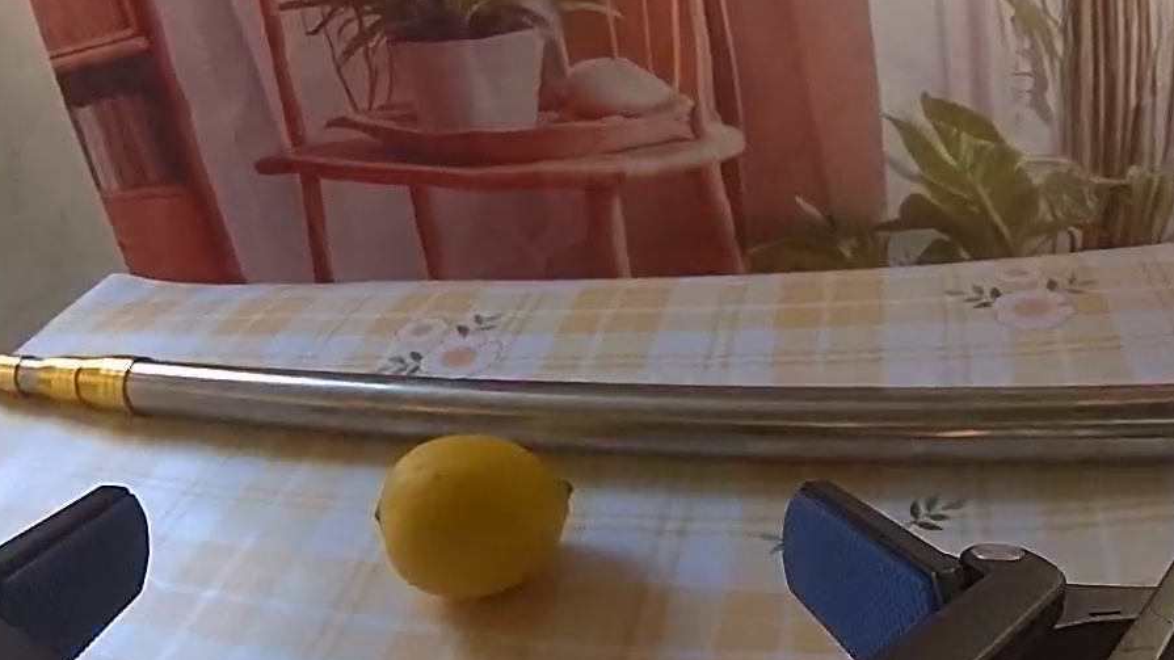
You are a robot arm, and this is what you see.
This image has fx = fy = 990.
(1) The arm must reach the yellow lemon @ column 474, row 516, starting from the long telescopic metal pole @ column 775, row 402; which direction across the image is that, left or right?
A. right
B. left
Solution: B
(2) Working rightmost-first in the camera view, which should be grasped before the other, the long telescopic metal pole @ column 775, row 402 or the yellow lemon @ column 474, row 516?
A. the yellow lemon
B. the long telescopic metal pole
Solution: B
